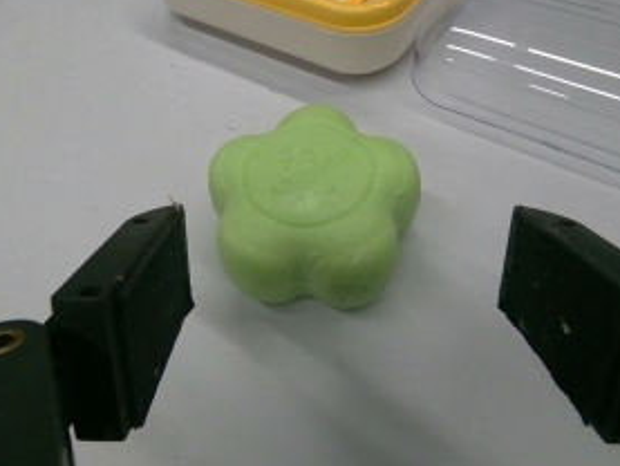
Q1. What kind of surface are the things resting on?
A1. A plain white tabletop

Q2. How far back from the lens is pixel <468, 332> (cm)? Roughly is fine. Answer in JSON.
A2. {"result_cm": 15}

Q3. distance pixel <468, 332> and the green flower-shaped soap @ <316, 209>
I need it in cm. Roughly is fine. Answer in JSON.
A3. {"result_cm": 6}

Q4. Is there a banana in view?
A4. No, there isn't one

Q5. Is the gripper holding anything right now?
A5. No, its black jaws are open and not touching anything.

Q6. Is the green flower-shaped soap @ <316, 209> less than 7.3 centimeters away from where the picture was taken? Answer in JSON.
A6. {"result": false}

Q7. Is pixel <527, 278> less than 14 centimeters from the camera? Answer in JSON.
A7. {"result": true}

